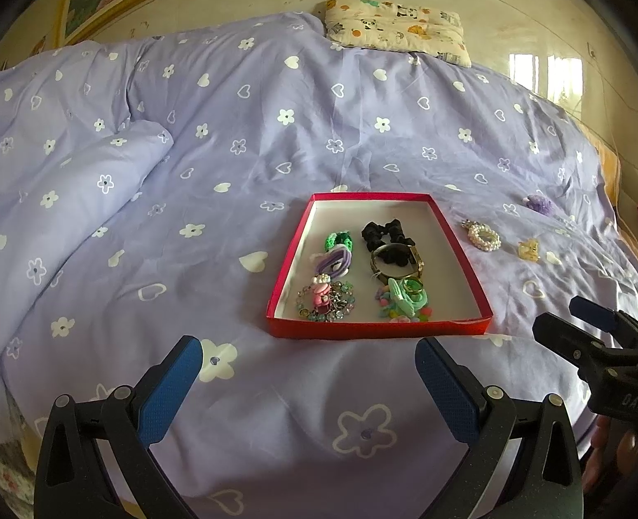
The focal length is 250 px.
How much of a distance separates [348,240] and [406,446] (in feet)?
0.85

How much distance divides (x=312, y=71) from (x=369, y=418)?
676 millimetres

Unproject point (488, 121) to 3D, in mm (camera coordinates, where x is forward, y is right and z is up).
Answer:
(517, 478, 388)

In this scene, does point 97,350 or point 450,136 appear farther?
point 450,136

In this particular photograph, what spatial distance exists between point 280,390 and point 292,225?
262 mm

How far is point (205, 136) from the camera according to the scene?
578 mm

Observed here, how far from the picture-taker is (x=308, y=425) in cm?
14.5

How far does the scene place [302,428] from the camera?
14.4 centimetres

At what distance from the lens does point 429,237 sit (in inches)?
13.80

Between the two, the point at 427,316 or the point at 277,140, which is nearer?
the point at 427,316

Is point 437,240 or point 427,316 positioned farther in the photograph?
point 437,240

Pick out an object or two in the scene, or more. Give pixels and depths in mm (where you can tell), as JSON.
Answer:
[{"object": "red tray", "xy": [378, 329], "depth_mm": 204}, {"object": "black scrunchie", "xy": [380, 231], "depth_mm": 347}, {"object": "patterned pillow", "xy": [397, 27]}, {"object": "watch", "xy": [397, 263], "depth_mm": 306}, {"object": "purple scrunchie", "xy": [541, 203]}, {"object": "pearl bracelet", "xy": [484, 238]}]

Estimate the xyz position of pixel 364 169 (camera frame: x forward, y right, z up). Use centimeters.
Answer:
(53.8, 10.2, 20.1)

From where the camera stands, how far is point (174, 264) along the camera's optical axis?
0.31 metres

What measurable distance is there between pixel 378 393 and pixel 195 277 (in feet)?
0.81

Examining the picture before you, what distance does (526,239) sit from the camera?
34.0 cm

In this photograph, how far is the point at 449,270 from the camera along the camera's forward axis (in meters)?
0.29

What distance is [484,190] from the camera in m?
0.48
